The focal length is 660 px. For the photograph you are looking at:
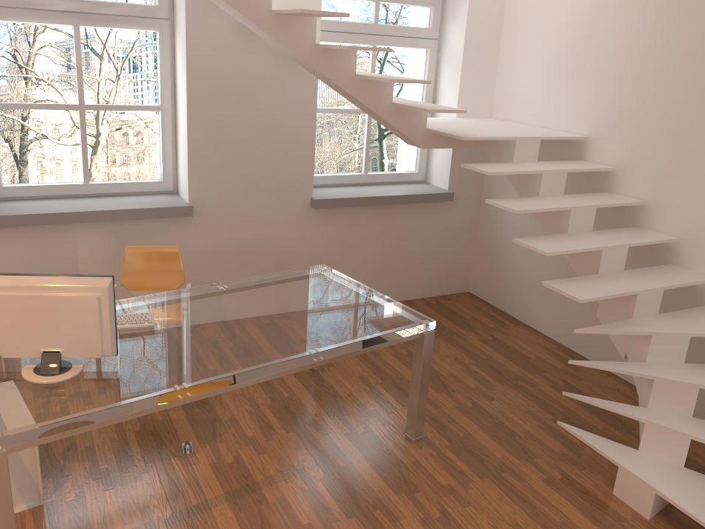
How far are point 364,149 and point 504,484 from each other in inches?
125

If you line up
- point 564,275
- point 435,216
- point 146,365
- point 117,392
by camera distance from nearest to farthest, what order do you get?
point 117,392, point 146,365, point 564,275, point 435,216

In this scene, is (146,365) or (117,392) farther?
(146,365)

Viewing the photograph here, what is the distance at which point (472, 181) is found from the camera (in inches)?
233

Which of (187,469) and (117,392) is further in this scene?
(187,469)

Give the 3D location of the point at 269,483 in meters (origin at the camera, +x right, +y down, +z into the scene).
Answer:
(-0.43, 1.13, 3.39)

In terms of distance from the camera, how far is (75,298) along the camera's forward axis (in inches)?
109

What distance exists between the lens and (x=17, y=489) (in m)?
3.05

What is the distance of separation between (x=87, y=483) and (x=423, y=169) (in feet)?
12.8

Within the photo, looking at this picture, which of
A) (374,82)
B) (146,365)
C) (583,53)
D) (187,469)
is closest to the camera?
(146,365)

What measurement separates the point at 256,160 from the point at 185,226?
2.35 ft

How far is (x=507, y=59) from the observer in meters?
5.55

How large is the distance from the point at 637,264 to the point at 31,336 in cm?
379

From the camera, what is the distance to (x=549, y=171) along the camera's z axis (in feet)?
14.4

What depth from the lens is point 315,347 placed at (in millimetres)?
3225

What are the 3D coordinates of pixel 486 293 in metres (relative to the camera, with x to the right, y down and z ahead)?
(1.23, 0.27, 6.08)

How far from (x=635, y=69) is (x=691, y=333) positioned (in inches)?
73.2

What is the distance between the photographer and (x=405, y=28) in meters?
5.51

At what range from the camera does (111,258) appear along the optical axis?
4.65 metres

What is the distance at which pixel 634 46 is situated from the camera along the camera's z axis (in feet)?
14.6

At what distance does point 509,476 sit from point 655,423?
813 millimetres

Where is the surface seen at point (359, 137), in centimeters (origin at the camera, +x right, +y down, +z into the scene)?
(9, -147, 763)

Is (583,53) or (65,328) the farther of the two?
(583,53)
